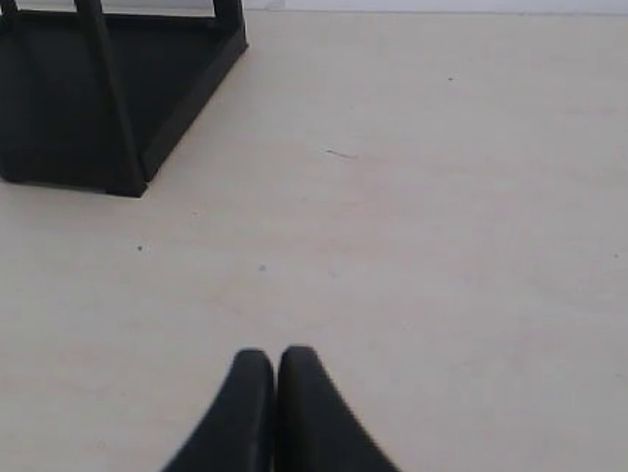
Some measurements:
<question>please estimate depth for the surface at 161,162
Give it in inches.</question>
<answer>Around 19.2 inches</answer>
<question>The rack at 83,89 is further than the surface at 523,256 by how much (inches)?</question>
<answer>Around 6.3 inches</answer>
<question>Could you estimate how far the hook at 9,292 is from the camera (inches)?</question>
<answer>Not in this picture</answer>
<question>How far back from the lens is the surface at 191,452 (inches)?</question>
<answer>Around 3.3 inches</answer>
